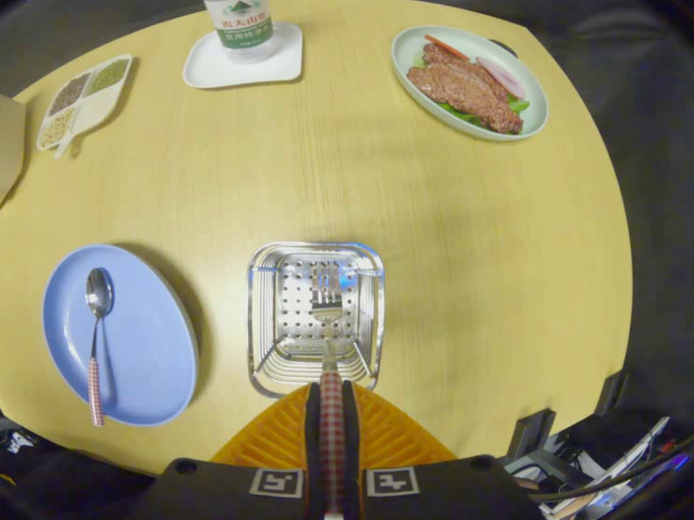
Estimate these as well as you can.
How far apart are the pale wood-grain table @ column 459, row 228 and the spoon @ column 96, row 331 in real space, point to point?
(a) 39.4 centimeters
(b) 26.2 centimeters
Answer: (a) 39.4 centimeters
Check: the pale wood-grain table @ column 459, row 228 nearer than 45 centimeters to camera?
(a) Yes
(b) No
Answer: (a) Yes
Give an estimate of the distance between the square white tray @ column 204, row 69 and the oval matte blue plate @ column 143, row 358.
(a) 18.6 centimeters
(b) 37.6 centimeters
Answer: (b) 37.6 centimeters
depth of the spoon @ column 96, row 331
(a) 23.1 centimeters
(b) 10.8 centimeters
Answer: (a) 23.1 centimeters
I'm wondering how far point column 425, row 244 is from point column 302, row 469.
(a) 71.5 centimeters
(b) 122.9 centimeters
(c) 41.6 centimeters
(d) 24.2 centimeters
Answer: (d) 24.2 centimeters
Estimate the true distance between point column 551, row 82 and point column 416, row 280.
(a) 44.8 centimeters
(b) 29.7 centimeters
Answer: (a) 44.8 centimeters
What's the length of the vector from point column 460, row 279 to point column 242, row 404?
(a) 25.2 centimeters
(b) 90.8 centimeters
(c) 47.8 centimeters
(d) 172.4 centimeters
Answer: (a) 25.2 centimeters
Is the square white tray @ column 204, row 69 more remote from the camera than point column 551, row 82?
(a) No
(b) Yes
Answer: (a) No
